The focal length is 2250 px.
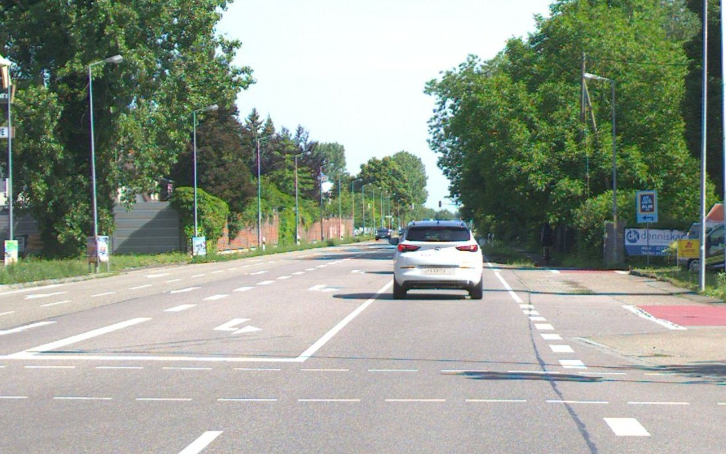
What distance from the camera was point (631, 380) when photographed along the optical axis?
71.8 ft

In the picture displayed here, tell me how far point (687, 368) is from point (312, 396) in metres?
5.95

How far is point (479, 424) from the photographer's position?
671 inches

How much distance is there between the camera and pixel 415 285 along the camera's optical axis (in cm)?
4517

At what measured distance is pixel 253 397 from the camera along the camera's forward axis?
19723mm

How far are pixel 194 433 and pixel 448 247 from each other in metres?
28.5

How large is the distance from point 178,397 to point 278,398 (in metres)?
0.86

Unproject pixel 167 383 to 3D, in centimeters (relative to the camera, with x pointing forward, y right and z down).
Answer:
(2116, -184, 146)

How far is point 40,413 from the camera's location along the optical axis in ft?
58.7

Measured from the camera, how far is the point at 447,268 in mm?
44730

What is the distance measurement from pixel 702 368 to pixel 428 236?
68.7 feet

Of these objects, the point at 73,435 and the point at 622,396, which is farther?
the point at 622,396

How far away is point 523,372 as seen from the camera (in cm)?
2310

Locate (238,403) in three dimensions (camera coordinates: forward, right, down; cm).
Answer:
(1894, -105, 148)

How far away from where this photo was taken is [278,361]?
80.8ft

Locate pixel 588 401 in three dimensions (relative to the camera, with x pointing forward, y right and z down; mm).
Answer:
(19327, 1948, 1500)

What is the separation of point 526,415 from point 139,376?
549cm

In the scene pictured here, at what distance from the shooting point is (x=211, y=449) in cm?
1514

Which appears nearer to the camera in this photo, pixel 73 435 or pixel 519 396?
pixel 73 435

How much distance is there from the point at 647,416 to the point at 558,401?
4.84ft
